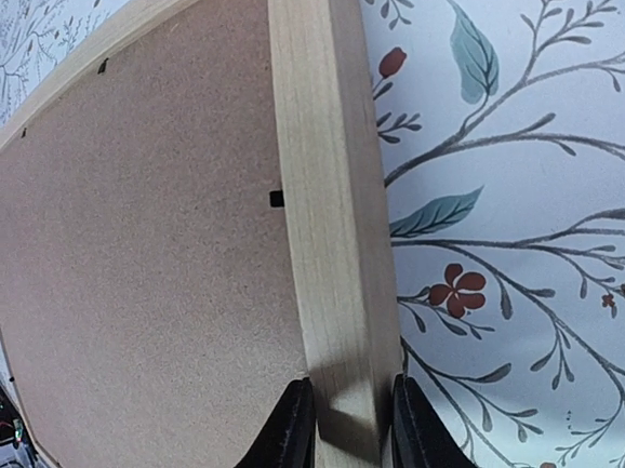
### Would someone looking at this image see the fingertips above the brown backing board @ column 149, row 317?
No.

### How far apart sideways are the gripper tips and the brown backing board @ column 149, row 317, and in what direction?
That's 3.2 in left.

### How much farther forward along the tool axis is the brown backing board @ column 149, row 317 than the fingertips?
Still 1.5 in.

